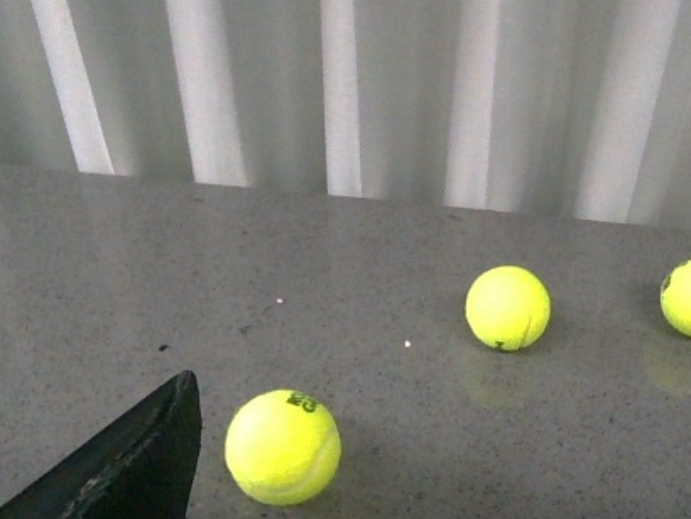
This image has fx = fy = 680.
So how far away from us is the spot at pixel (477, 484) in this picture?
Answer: around 16.6 inches
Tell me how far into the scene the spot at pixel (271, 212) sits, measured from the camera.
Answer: around 29.0 inches
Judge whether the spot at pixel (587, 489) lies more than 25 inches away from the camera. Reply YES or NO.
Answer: NO
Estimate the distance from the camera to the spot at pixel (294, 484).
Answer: around 15.3 inches
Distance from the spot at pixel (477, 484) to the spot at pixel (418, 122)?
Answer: around 16.4 inches
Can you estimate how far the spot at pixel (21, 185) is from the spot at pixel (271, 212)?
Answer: around 11.3 inches
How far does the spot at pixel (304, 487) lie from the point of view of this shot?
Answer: around 15.4 inches
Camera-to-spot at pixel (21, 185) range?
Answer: around 30.9 inches
